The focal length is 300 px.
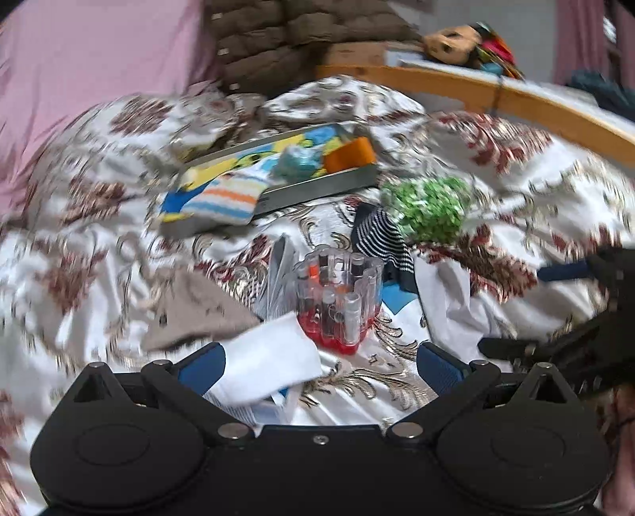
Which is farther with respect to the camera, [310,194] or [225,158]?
[225,158]

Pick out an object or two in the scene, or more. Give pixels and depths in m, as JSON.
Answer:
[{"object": "orange roll", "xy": [349, 155], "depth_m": 0.415}, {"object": "beige cloth", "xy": [195, 309], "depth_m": 0.235}, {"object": "grey tray", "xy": [318, 190], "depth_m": 0.439}, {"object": "brown jacket", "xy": [302, 35], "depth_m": 0.617}, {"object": "white cloth", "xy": [274, 357], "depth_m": 0.219}, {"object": "dark striped sock", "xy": [381, 242], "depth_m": 0.340}]

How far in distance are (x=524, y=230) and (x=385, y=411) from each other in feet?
1.058

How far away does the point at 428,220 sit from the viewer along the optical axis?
0.356 m

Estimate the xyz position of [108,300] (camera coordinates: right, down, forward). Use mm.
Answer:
(-273, 33, 310)

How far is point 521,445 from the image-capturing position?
1.82 inches

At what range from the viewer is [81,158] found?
457 millimetres

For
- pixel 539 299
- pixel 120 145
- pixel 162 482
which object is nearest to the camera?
pixel 162 482

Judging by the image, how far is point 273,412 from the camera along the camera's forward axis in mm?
197

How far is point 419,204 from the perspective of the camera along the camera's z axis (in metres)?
0.358

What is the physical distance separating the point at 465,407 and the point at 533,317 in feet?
0.906

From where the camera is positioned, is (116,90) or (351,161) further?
(116,90)

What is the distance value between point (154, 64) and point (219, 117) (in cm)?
52.6

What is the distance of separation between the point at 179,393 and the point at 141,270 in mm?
334

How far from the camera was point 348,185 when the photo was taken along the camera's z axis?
1.457 ft

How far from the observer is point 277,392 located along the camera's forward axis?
7.90 inches

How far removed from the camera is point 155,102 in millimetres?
591

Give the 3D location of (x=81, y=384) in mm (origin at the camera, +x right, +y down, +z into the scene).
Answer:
(-77, 35, 67)
